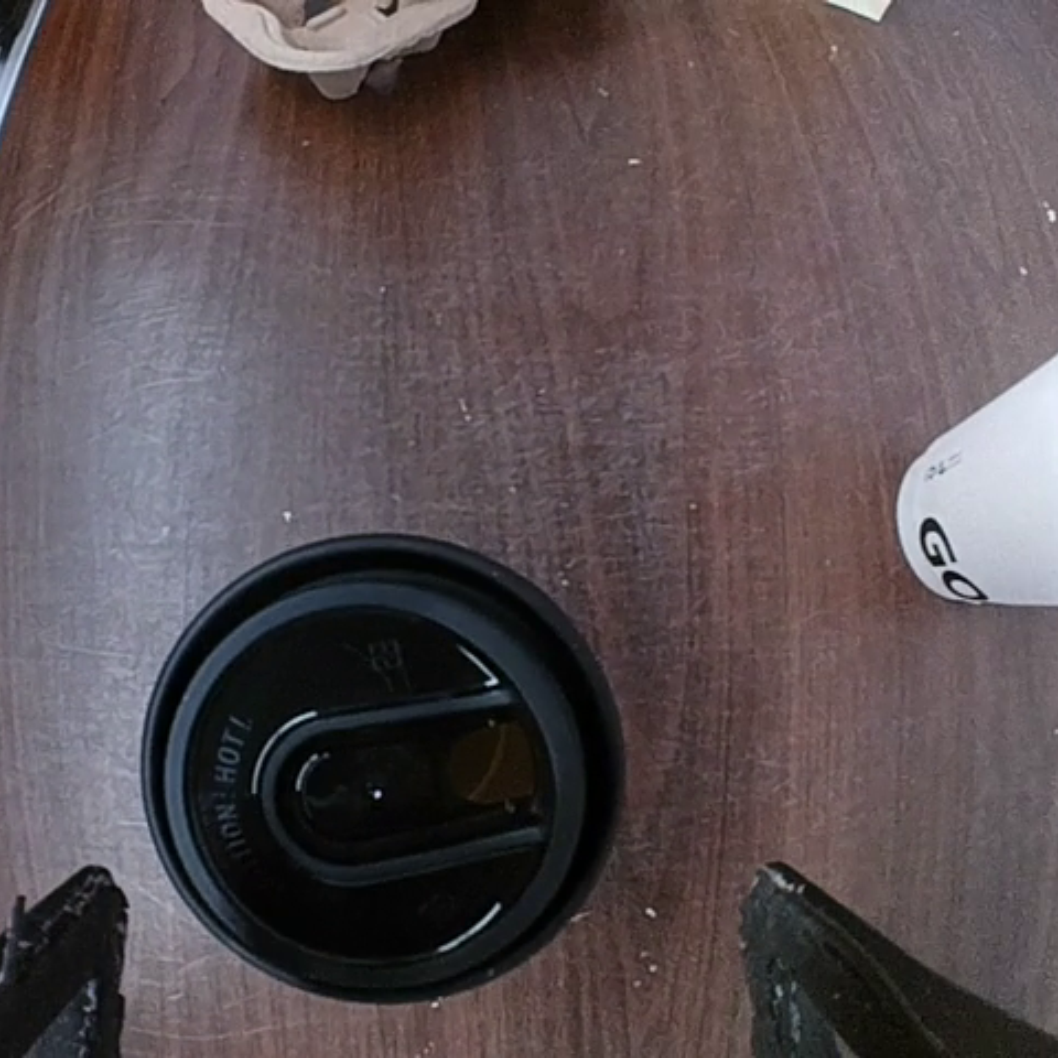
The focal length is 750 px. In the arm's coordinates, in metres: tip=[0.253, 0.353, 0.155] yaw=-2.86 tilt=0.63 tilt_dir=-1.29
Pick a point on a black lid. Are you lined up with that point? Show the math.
Black lid: at (380, 772)
Where the gripper would land if lowered straight down: (436, 881)
Offset right in the picture ~ -0.009 m
Offset up in the picture ~ 0.019 m
Picture right, in the arm's axes = (cos(yaw), sin(yaw)) = (cos(-2.86), sin(-2.86)) = (-0.961, -0.278)
Picture up, in the arm's axes = (-sin(yaw), cos(yaw)) = (0.278, -0.961)
Move = offset right * picture right + offset up * picture up = -0.009 * (-0.961, -0.278) + 0.019 * (0.278, -0.961) = (0.014, -0.016) m
Target = tip + move = (0.253, 0.353) + (0.014, -0.016) = (0.267, 0.337) m
Length of the move = sqrt(0.014**2 + (-0.016)**2) = 0.021 m
Lined up (within 0.02 m)? 0.021 >= 0.02, so no
